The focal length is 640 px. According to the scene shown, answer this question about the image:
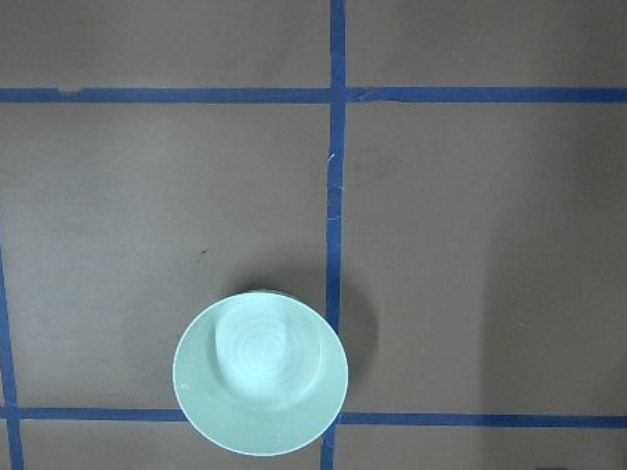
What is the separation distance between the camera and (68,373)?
0.478m

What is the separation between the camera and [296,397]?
0.479 m

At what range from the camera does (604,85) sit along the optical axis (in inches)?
17.31

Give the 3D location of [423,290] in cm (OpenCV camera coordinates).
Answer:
(7.9, 4.1, 46.8)

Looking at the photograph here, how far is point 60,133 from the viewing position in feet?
1.446

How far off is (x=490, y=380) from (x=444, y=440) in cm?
5.9

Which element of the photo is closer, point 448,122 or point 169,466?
point 448,122

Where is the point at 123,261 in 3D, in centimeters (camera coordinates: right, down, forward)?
(-13.8, 2.0, 46.0)

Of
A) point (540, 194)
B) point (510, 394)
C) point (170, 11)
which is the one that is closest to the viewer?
point (170, 11)

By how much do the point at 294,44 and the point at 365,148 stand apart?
0.084m

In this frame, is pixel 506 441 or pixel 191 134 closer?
pixel 191 134

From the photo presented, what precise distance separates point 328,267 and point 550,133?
0.177 meters

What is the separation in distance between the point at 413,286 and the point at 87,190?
0.243 meters

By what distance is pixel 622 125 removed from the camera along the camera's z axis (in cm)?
44.5

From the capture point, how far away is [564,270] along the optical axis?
1.530 ft

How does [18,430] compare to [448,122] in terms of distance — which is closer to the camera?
[448,122]

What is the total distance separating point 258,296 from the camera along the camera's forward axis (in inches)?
17.90

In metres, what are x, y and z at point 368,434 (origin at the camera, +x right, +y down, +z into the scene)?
(0.042, 0.154, 0.492)

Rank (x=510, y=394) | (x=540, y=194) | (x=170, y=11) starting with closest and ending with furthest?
(x=170, y=11) → (x=540, y=194) → (x=510, y=394)

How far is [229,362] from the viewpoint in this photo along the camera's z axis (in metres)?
0.476

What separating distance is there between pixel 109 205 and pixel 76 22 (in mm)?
123

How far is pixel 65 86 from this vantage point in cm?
43.4

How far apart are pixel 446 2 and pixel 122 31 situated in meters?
0.214
